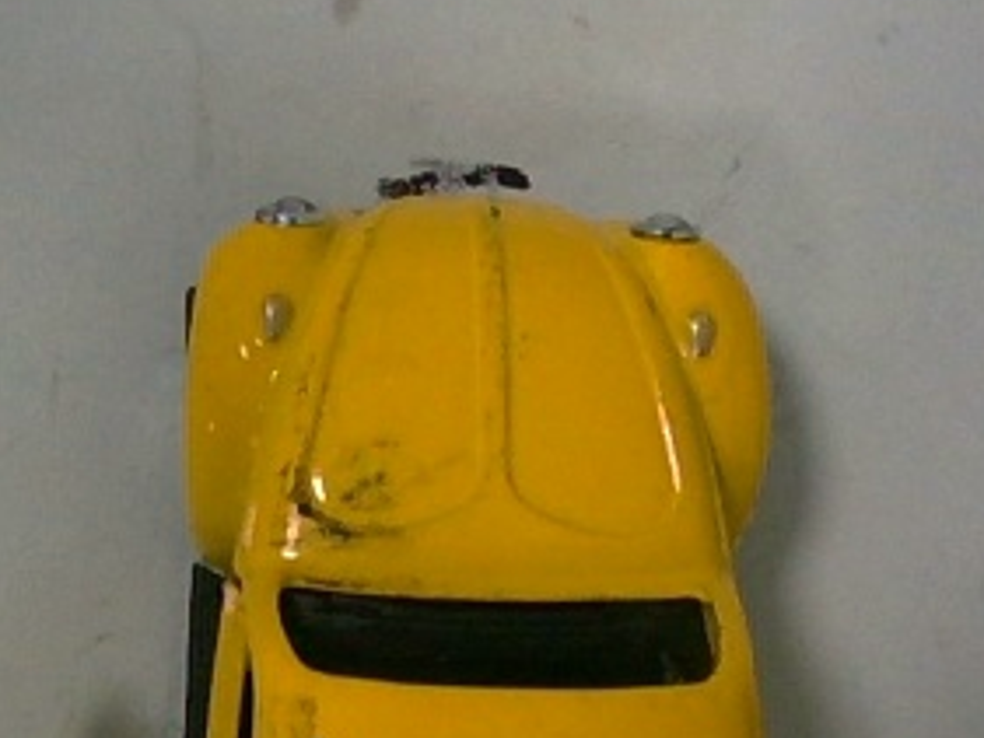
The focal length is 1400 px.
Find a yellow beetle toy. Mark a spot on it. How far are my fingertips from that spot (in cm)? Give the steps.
Where the fingertips would meet: at (433, 665), depth ≈ 10.0 cm
Yellow beetle toy: at (481, 547), depth ≈ 9.8 cm
Forward = object depth - fingertip depth = 9.8 - 10.0 = -0.2 cm
Right of the fingertips ≈ 0.3 cm
Down from the fingertips ≈ -0.9 cm
Straight-line distance = √(forward² + right² + down²) = √((-0.2)² + 0.3² + (-0.9)²) = 1.0 cm
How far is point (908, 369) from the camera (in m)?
0.135
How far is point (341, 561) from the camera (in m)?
0.098
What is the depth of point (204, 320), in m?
0.111
